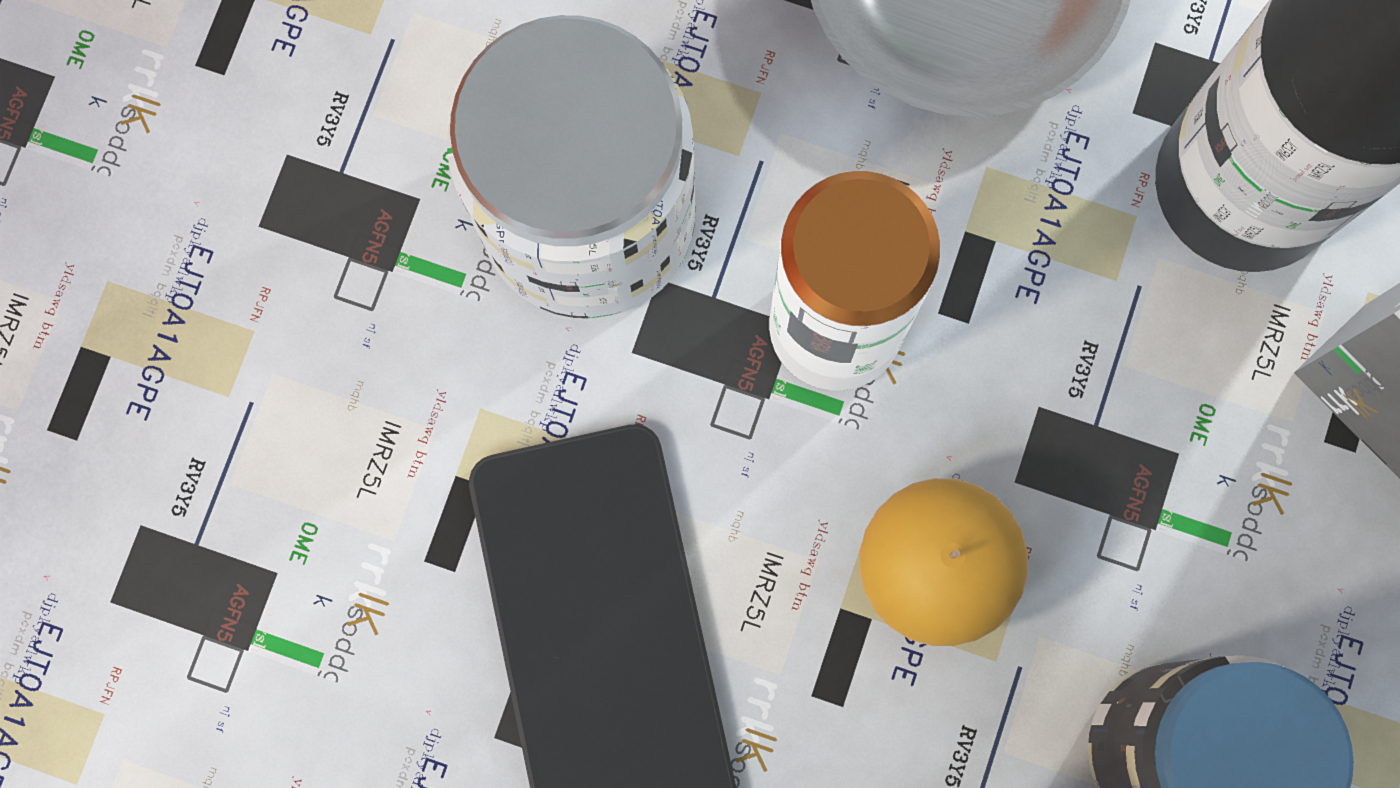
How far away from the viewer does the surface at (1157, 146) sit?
0.770 m
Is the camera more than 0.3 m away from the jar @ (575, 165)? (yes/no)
Yes
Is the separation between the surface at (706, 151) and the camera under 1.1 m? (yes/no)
Yes
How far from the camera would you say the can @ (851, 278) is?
0.624 m
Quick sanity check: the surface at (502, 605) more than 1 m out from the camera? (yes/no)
No
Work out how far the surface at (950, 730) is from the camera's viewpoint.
0.731 m
